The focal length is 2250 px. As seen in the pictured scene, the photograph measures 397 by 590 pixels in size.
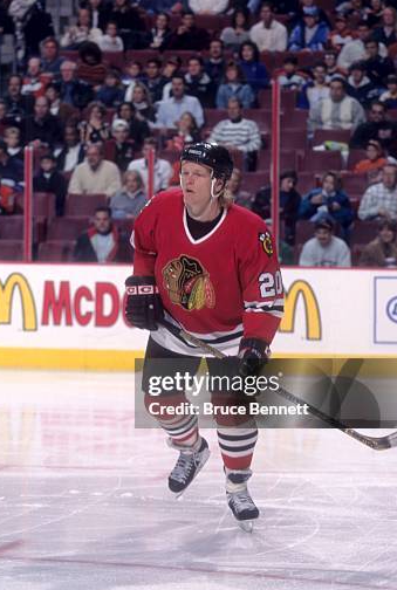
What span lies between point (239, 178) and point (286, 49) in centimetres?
368

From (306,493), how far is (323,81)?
28.4 ft

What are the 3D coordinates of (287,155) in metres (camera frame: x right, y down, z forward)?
(0.65, -1.02, 16.41)

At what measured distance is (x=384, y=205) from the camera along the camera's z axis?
15.4 metres

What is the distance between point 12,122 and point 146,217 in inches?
365

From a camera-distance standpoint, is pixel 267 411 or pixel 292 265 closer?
pixel 267 411

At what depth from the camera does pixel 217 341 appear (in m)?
8.49

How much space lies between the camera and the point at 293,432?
12105 millimetres

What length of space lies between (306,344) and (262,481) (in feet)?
19.2

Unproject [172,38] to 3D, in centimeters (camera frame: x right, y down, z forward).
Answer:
(-23, -227, 1983)

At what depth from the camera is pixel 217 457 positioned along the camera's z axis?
35.0ft

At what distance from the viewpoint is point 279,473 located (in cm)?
1005

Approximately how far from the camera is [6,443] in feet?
37.2

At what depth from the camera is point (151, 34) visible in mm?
20374

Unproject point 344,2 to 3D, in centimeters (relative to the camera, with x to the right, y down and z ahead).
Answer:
(130, -259, 1999)

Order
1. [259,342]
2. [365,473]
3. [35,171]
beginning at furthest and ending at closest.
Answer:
[35,171] > [365,473] > [259,342]

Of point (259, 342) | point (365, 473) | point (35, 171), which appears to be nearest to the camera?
point (259, 342)

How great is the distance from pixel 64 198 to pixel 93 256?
2.78 feet

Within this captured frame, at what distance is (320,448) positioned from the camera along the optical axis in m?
11.2

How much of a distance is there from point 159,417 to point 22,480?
1243 mm

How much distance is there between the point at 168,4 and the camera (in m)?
21.0

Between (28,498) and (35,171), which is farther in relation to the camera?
(35,171)
